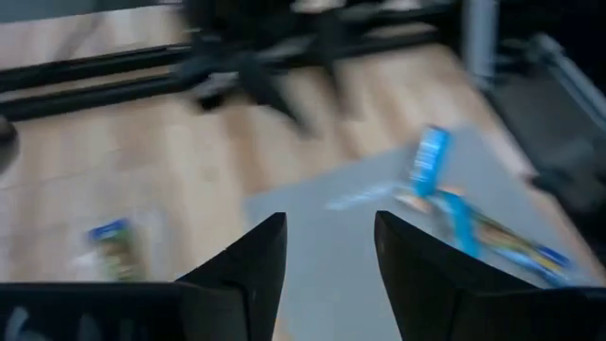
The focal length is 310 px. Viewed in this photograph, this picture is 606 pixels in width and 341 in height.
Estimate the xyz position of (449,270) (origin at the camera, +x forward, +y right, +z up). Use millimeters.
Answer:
(65, 30, -21)

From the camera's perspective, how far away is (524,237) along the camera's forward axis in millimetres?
373

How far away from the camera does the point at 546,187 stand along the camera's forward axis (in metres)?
0.419

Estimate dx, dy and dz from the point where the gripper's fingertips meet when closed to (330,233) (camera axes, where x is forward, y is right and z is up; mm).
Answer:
(260, 20, -53)

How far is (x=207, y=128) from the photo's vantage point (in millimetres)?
419

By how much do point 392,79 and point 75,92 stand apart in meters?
0.458

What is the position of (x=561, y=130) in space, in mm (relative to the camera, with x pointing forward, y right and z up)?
(471, 397, 67)

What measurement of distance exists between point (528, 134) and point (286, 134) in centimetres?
37.0

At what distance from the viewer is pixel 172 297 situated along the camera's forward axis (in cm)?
3.4

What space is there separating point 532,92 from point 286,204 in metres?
0.454

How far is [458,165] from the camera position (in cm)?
42.8

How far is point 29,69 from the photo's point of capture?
41.0cm

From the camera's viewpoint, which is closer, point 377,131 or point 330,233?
point 330,233

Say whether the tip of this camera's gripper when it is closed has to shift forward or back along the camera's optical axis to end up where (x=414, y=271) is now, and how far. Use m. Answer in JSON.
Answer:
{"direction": "back", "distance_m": 0.034}

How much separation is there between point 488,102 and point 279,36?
39.6cm

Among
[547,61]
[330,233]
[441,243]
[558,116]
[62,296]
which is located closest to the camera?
[62,296]

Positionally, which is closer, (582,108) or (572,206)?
(572,206)

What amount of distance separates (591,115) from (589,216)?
0.189m

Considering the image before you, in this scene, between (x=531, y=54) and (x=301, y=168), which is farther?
(x=531, y=54)

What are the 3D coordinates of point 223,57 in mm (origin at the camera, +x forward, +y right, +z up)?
(229, -61, 87)

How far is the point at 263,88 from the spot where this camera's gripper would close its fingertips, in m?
0.156

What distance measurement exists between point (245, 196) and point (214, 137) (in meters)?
0.097

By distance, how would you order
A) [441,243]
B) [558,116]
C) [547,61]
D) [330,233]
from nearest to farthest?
[441,243] < [330,233] < [558,116] < [547,61]

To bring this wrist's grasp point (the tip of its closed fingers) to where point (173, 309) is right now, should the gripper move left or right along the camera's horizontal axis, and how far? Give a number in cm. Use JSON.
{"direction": "left", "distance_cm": 2.5}

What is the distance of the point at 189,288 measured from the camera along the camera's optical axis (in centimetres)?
3.6

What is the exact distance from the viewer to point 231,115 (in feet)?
1.414

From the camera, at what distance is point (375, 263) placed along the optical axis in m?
0.358
